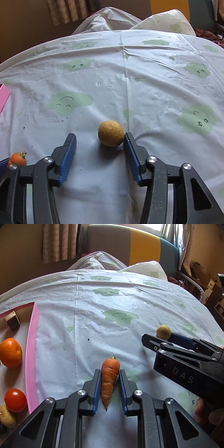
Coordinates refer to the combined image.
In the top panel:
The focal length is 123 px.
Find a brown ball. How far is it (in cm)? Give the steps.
Pixel: (111, 133)
Edges: (111, 120), (111, 147)
Size in the image = 147 - 120 = 27 px
True size ≈ 2.5 cm
Distance = focal length * true size / size in the image = 123 * 2.5 / 27 = 11.4 cm
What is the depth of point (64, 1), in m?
0.662
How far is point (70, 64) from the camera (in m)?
0.234
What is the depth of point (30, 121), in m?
0.159
